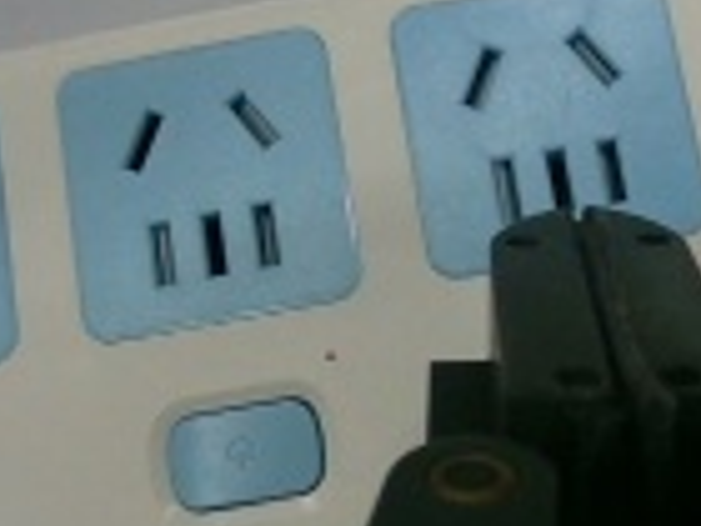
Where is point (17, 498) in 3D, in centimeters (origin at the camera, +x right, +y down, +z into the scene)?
(-3.8, 2.7, 13.3)

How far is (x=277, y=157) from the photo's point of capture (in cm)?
13.3

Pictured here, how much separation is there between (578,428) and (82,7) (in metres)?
0.12

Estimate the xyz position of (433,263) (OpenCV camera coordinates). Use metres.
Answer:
(0.010, 0.000, 0.128)

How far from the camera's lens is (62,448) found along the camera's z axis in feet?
0.43

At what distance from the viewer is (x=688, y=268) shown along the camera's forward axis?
0.296 feet

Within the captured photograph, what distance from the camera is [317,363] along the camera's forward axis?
0.13m

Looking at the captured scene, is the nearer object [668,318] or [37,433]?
[668,318]

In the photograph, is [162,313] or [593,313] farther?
[162,313]

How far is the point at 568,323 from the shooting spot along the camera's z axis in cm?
8.5

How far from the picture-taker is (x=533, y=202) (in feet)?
0.42

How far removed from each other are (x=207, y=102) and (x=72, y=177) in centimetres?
1.9

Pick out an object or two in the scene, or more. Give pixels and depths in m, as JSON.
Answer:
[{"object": "cream power strip", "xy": [187, 353], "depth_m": 0.131}]

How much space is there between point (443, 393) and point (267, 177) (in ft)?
0.17

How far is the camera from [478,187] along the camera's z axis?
0.421 ft

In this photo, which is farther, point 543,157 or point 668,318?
point 543,157

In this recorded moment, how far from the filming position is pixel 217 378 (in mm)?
130

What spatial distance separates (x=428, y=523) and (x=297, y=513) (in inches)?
2.45
